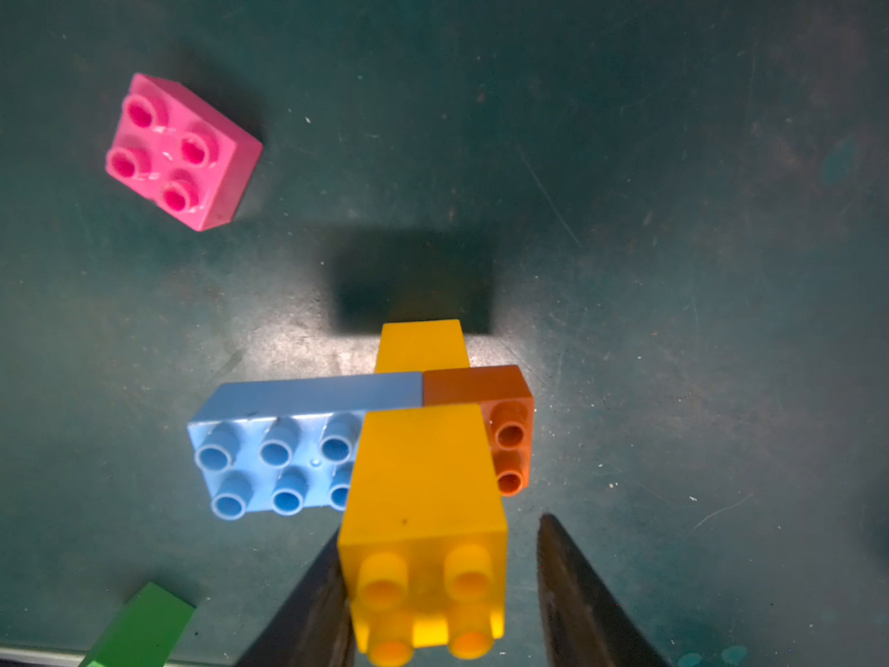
Say whether the joined bricks at (418, 461) is less than 1 centimeter from the pincer tips. Return a boolean. false
